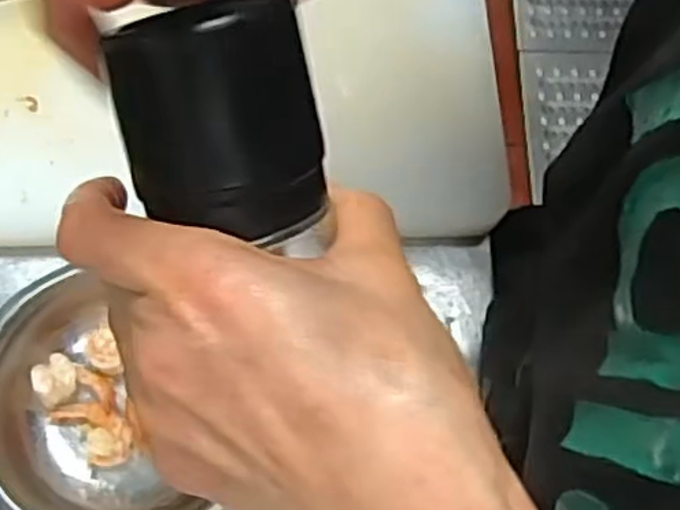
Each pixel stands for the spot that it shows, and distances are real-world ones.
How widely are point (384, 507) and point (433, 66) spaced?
349 millimetres

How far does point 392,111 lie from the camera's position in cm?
48.3

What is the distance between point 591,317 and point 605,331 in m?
0.010

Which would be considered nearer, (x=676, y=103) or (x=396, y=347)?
(x=396, y=347)

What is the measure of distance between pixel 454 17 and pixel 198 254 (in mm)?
351

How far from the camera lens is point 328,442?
18.4cm

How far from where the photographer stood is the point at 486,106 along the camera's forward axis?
1.612ft

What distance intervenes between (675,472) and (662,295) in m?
0.056

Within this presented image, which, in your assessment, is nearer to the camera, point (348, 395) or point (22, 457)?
point (348, 395)

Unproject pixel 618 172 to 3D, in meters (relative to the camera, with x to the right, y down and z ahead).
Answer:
(0.084, -0.025, 0.271)

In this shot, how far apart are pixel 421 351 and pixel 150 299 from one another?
0.213 feet

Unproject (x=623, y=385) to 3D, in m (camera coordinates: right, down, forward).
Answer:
(0.079, 0.037, 0.249)

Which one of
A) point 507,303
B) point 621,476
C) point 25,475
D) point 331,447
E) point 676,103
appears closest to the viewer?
point 331,447

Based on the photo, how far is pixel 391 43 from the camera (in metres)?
0.487

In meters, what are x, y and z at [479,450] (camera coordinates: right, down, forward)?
(0.030, 0.043, 0.185)

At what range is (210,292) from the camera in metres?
0.190

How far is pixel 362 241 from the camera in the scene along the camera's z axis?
0.223 m

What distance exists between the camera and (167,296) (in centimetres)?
19.1

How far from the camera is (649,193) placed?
0.825 feet

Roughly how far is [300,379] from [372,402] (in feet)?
0.053

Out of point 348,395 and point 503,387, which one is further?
point 503,387

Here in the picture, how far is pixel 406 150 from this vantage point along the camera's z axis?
0.484 m

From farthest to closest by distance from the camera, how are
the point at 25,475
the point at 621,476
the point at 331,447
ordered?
1. the point at 25,475
2. the point at 621,476
3. the point at 331,447
